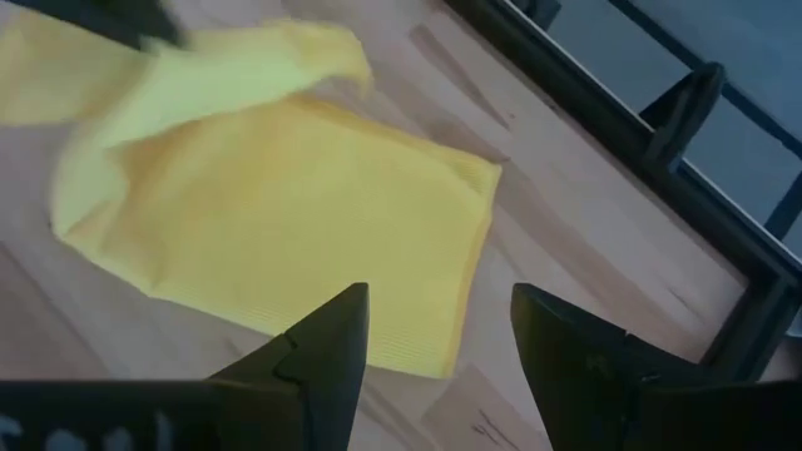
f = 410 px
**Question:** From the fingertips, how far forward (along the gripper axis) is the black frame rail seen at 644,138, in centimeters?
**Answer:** 19.0cm.

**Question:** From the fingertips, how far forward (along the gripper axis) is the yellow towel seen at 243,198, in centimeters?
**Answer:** 13.8cm.

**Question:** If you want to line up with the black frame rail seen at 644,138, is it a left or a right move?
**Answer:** Right.

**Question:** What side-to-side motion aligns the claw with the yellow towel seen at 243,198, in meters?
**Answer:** Left by 0.107m.

